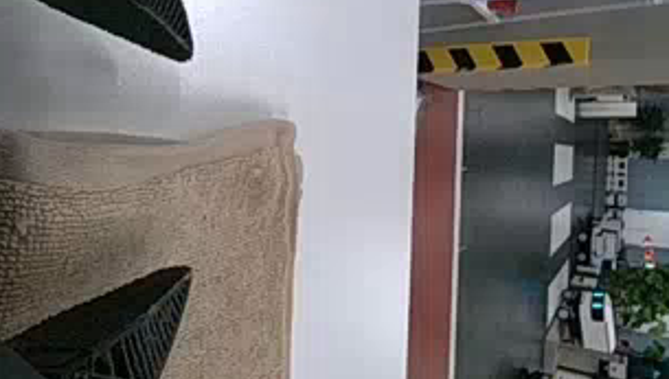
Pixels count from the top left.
Determine the distance from the surface at (141, 88) to the surface at (284, 204).
(1) 0.14 m
(2) 0.10 m
(3) 0.21 m
(4) 0.30 m

2

Estimate the camera's range to the surface at (284, 204).
(1) 0.26 m
(2) 0.42 m

1

Tell me how much more distant the surface at (549, 305) is than the surface at (141, 88).
(1) 5.95 m
(2) 2.86 m
(3) 4.13 m

1

What's the range from the camera to the surface at (463, 171)?
(1) 10.59 m
(2) 5.71 m
(3) 3.08 m
(4) 19.62 m

3

Let me check the distance from the surface at (463, 171) to the surface at (474, 108).
(1) 0.81 m
(2) 1.42 m
(3) 0.47 m
(4) 0.27 m

3

What's the depth to the surface at (628, 14)?
(1) 1.57 m
(2) 2.90 m
(3) 0.46 m
(4) 0.85 m

1

